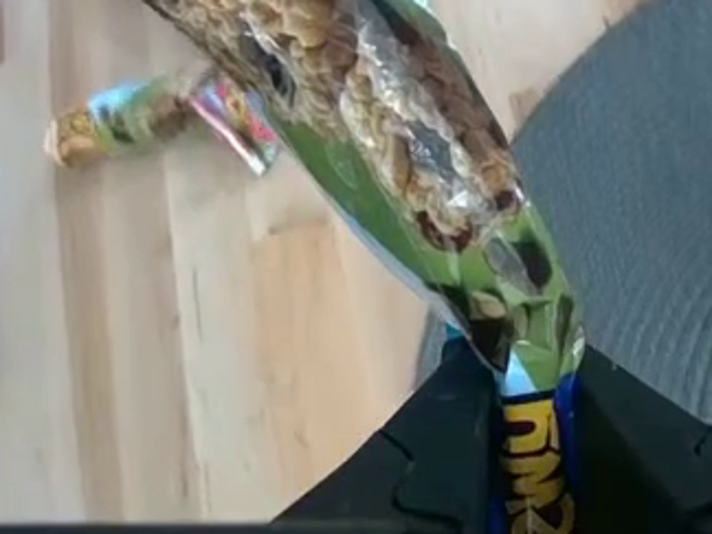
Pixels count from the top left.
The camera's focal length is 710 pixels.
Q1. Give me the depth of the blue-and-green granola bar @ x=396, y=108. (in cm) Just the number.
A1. 8.4

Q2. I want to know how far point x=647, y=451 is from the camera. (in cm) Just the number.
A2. 6.7

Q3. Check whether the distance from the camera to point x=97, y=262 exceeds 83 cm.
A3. No

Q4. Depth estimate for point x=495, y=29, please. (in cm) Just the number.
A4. 28.1

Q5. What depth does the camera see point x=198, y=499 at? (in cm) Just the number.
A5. 31.6

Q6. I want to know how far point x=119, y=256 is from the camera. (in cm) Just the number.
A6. 37.5

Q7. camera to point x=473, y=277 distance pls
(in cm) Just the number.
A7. 8.3

